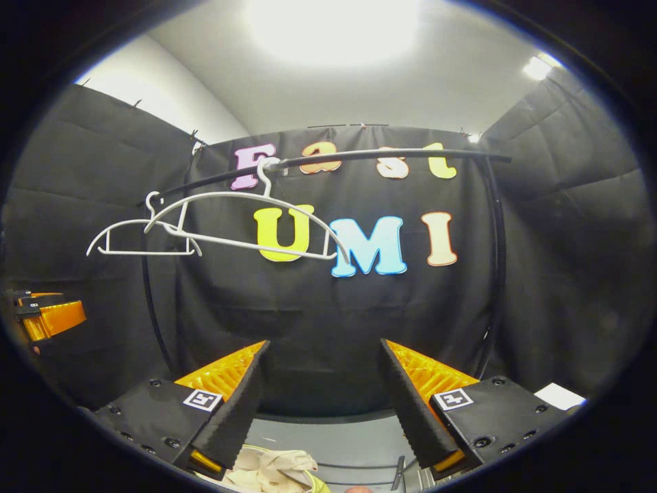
1. What's the depth to the spot at x=454, y=210? (Unit: metres)
0.779 metres
2. For this image, is the camera closer to the spot at x=417, y=134 or not, when compared with the spot at x=214, y=354?
no
3. What depth does the camera see the spot at x=313, y=354 at? (Unit: metres)
0.722 metres
4. camera to the spot at x=488, y=292 distance pls
(Unit: metres)
0.687 metres
5. How much farther away does the spot at x=204, y=166 sit than the spot at x=398, y=304? (Unit: metres)
0.283 metres
